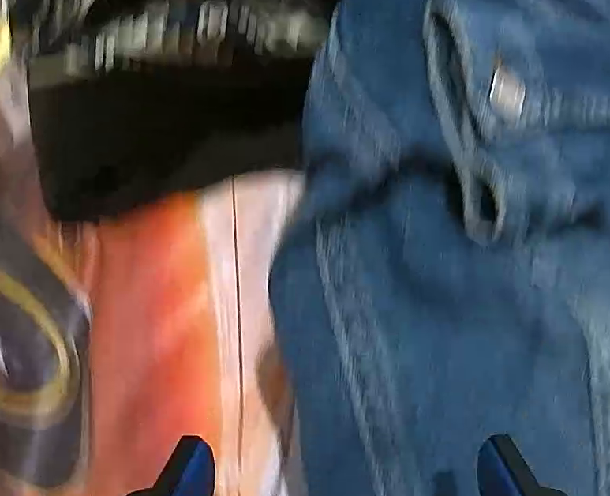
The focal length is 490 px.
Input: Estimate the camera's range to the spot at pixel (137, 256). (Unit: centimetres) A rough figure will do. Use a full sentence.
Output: Seen from the camera, the spot at pixel (137, 256) lies at a depth of 23 cm.
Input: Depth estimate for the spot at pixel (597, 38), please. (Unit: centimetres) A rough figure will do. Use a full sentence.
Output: The range from the camera to the spot at pixel (597, 38) is 21 cm.
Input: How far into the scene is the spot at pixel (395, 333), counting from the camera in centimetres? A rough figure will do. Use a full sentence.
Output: The camera's distance to the spot at pixel (395, 333) comes out to 16 cm.
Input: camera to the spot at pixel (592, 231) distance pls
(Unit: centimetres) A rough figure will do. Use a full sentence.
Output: The depth at the spot at pixel (592, 231) is 18 cm.
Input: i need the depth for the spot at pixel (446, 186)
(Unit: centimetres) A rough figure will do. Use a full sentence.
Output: The spot at pixel (446, 186) sits 17 cm from the camera.
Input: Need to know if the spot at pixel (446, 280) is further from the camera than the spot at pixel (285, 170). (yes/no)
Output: No
